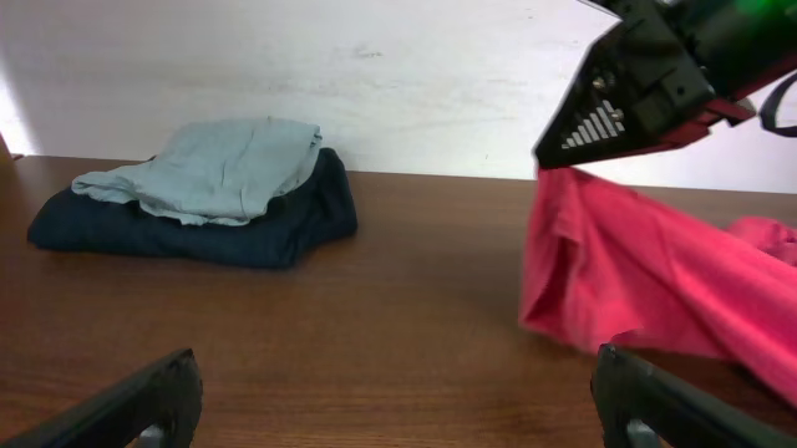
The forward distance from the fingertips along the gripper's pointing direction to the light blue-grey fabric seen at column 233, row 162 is thirty-five centimetres.
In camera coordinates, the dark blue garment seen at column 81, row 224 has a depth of forty centimetres.
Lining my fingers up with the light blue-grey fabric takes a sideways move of eighteen centimetres to the left.
